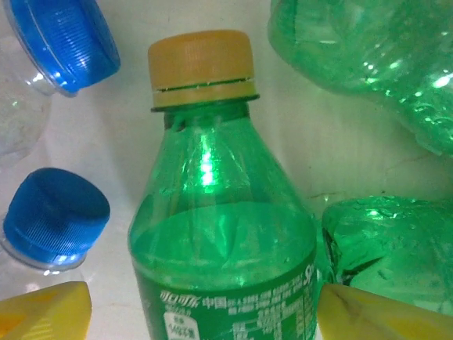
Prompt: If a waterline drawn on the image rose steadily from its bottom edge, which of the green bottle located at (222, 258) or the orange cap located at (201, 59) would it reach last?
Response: The orange cap.

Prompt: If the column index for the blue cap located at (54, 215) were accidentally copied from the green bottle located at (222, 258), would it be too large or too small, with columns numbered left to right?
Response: Too large.

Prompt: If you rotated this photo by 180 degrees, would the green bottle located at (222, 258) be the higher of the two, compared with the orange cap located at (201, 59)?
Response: Yes.

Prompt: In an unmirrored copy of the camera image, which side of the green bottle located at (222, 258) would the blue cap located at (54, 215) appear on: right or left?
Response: Left.

